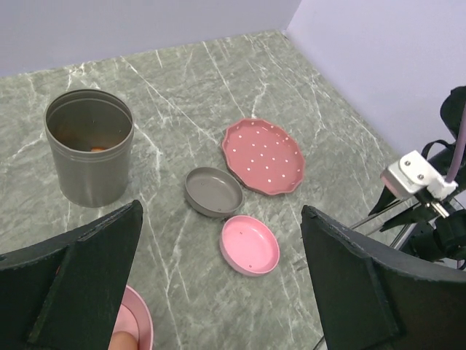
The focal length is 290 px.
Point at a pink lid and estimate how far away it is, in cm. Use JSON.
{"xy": [250, 244], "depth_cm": 51.4}
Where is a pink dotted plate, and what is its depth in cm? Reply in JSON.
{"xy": [263, 155], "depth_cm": 63.3}
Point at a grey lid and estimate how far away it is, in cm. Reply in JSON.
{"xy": [214, 192], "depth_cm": 55.3}
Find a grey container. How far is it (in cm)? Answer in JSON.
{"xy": [89, 146], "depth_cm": 46.8}
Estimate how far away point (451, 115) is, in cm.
31.5
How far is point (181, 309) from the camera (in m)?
0.429
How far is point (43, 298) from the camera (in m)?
0.074
